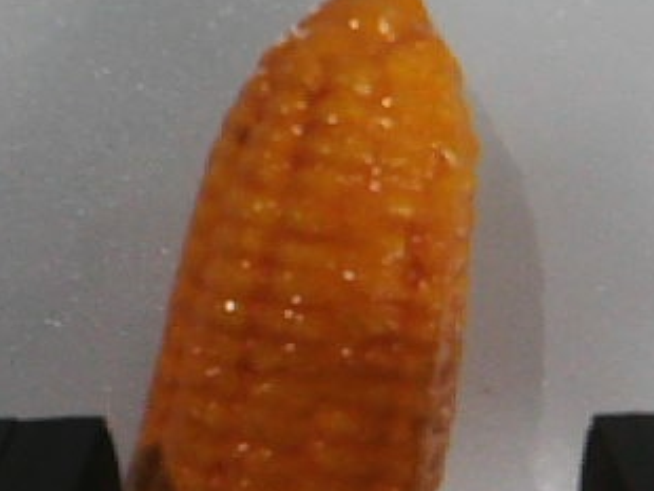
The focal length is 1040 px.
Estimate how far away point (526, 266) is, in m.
0.163
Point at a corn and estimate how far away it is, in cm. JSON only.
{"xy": [285, 468], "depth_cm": 12.3}
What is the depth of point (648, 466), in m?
0.101
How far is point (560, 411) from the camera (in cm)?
16.4
